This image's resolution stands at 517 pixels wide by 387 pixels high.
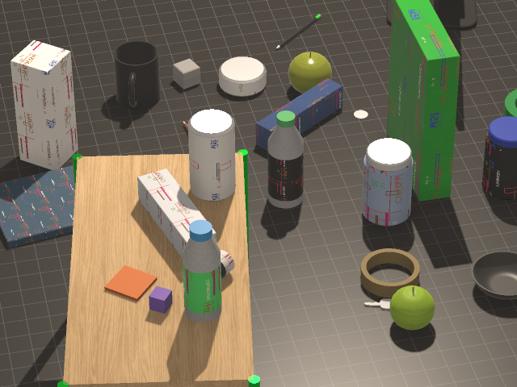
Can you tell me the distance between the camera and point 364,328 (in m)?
2.99

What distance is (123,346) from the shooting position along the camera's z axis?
2.56 metres

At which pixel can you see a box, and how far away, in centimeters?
[304,110], 336.9 centimeters

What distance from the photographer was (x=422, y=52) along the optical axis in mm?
3087

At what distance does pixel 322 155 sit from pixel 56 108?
466 mm

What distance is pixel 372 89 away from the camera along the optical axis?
349.8cm

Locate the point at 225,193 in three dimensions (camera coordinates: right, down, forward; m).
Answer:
(-0.047, 0.001, 2.797)

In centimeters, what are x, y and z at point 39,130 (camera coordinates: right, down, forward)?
(-36.8, -10.7, 327.1)

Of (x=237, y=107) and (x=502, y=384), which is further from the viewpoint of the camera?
(x=237, y=107)

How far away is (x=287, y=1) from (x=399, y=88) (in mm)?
541

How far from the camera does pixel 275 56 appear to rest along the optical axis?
3.59 m

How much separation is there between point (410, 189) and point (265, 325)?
359 millimetres

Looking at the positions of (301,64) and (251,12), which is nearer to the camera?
(301,64)

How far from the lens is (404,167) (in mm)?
3122

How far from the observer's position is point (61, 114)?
3270 millimetres

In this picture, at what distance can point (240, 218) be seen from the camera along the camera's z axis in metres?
2.77

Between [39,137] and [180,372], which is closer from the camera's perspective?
[180,372]

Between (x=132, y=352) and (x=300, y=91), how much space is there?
1.02 meters
